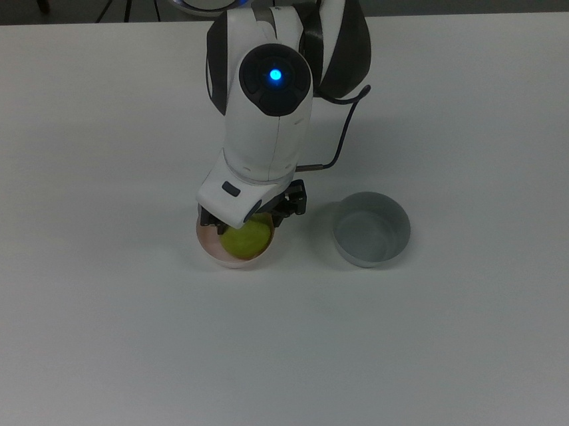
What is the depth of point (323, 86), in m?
0.65
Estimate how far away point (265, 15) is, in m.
0.62
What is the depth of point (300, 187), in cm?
79.2
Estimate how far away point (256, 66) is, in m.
0.55
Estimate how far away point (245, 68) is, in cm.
55.4
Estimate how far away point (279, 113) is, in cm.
55.4
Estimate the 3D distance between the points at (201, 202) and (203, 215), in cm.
12.1
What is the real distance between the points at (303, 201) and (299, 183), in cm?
2.5
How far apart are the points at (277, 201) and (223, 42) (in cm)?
21.3
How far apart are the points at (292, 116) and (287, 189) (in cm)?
23.6
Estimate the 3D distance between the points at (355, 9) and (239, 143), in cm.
19.2
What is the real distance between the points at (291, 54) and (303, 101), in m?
0.05
